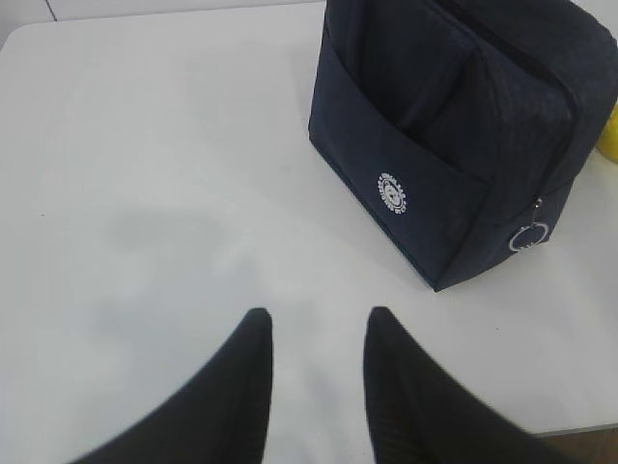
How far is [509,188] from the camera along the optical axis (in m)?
0.295

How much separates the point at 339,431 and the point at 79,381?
7.26 inches

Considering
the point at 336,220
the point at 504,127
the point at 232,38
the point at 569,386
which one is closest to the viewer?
the point at 504,127

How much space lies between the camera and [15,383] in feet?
1.103

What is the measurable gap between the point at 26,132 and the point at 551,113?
1.577 ft

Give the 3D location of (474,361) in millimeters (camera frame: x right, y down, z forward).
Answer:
(119, 104, 344)

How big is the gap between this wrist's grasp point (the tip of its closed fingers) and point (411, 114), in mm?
232

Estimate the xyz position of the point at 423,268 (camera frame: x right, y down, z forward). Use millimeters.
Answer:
(89, 41, 372)

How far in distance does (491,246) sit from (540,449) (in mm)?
292

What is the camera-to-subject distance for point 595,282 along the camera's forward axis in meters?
0.383

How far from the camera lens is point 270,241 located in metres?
0.408

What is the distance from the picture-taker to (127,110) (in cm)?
51.2

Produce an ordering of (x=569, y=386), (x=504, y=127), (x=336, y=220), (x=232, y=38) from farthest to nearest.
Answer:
(x=232, y=38), (x=336, y=220), (x=569, y=386), (x=504, y=127)

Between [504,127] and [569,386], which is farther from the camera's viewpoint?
[569,386]

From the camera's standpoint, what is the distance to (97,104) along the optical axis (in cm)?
51.7

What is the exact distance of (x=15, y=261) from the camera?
398mm

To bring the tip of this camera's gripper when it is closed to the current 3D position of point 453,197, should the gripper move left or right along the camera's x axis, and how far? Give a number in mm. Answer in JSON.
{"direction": "right", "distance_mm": 92}

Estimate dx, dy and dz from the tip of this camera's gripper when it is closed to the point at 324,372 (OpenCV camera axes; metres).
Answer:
(0.008, 0.076, 0.220)

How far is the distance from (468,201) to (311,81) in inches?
11.52

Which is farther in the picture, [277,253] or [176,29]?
[176,29]

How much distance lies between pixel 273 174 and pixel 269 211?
45mm

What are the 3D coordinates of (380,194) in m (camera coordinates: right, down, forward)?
(0.058, -0.017, 0.385)

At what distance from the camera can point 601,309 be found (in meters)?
0.369

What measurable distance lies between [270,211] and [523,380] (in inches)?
9.41

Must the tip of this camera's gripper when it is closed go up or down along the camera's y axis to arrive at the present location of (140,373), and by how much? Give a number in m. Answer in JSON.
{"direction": "down", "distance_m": 0.076}

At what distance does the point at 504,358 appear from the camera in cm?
34.6
